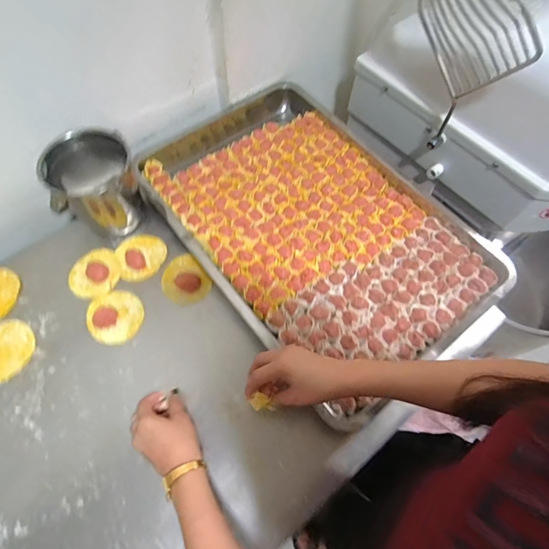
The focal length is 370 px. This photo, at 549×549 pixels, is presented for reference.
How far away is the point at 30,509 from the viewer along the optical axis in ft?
1.488

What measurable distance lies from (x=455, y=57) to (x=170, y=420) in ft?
2.181

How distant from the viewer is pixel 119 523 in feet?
1.478

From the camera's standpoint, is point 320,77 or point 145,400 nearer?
point 145,400

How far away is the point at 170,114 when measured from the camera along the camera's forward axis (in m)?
0.690

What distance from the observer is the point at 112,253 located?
61.3 centimetres

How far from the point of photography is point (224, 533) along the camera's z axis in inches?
14.21

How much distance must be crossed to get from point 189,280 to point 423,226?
39.9cm

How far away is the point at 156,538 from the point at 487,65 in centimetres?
78.3

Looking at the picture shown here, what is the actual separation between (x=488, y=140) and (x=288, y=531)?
671mm

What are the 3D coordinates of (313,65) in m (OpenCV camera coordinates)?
(0.089, -0.478, 0.836)

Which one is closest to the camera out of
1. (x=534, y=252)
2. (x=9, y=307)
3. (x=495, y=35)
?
(x=495, y=35)

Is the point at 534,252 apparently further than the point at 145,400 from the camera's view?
Yes

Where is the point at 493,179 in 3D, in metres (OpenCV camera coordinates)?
(0.391, -0.170, 0.658)

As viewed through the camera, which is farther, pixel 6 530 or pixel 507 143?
pixel 507 143

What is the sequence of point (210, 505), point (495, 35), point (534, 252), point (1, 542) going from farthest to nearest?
point (534, 252) > point (495, 35) > point (1, 542) > point (210, 505)

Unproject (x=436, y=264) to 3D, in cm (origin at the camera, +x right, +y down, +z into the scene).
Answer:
(26.0, -1.6, 59.0)

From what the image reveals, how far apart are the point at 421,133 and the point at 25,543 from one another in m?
0.880

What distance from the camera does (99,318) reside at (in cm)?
56.2

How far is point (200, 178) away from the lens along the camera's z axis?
2.150 feet

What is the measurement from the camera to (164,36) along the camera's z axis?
626 millimetres

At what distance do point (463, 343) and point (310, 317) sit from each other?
0.239 metres

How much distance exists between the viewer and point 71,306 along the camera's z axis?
1.873 feet
